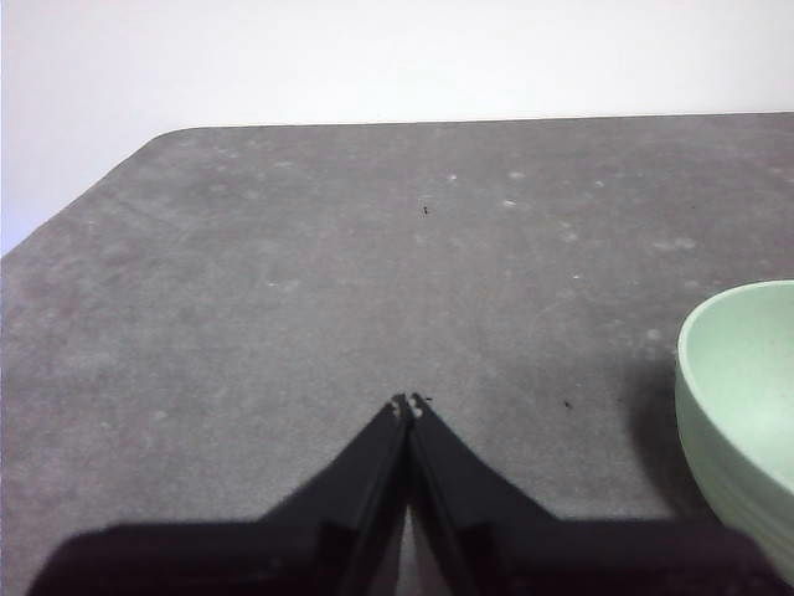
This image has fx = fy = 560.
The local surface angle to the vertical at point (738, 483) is 15 deg.
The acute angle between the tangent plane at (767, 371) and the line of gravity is 23 deg.
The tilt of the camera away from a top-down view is 58 deg.
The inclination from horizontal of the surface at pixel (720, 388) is 63 deg.
